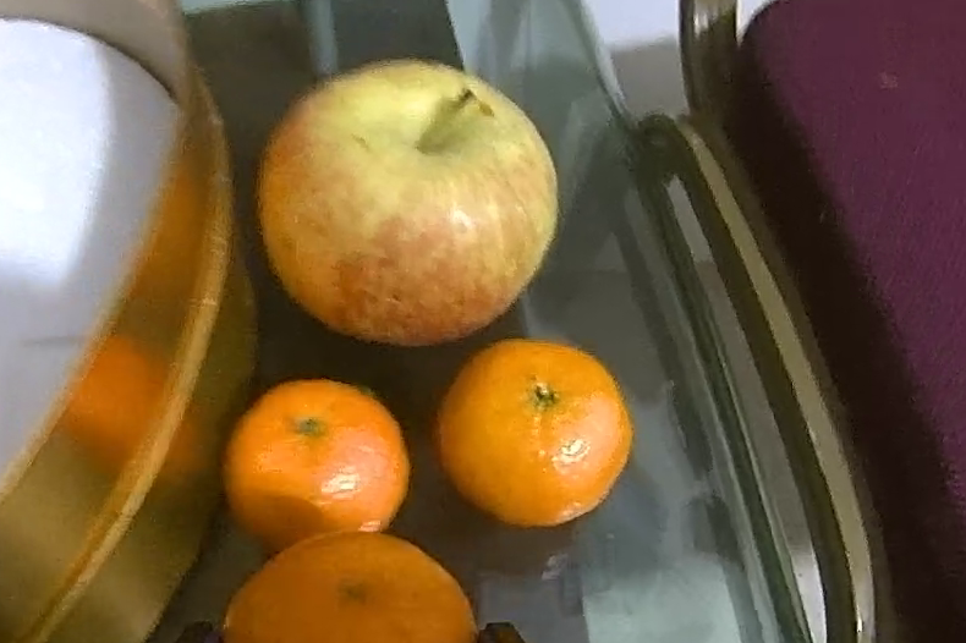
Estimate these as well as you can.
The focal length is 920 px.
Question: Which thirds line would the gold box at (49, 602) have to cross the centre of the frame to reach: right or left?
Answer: right

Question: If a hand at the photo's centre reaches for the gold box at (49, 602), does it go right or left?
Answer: left

